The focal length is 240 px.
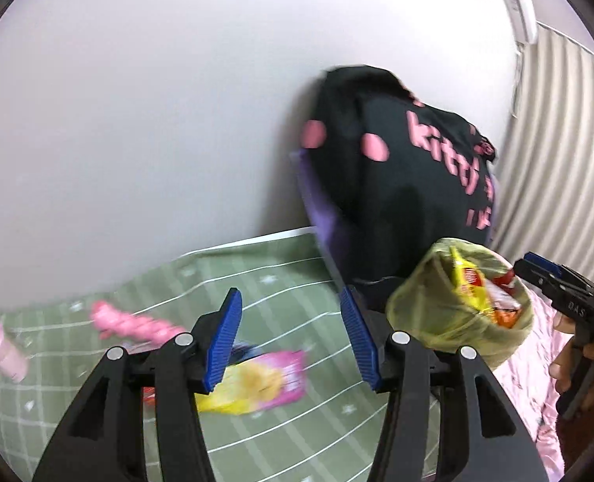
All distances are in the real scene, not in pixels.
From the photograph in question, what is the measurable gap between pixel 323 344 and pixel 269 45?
0.354 meters

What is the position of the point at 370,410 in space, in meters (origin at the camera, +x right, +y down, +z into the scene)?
(0.089, 0.202, 0.226)

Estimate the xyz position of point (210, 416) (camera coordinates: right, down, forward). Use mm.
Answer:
(-88, 184, 189)

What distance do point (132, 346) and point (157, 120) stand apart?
0.262 meters

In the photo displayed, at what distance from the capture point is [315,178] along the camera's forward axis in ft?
0.954

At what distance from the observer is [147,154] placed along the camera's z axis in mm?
208

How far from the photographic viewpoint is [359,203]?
28.2cm

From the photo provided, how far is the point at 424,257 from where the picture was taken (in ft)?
1.049

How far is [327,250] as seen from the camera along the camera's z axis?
305 mm

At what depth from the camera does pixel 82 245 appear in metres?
0.205

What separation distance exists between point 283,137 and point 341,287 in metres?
0.212

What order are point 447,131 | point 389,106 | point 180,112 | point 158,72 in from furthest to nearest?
1. point 447,131
2. point 389,106
3. point 180,112
4. point 158,72

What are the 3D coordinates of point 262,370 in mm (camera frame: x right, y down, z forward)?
(-35, 135, 223)

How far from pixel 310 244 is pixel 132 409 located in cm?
30.1

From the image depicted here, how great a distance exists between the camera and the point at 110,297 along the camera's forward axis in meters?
0.246

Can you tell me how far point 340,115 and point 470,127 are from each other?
0.570m

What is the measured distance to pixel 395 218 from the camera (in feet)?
0.969

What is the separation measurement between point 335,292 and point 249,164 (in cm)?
20.7

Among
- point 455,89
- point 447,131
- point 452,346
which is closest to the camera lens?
point 452,346

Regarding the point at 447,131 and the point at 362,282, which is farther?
the point at 447,131

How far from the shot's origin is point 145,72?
0.157 metres

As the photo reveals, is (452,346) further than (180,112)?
Yes
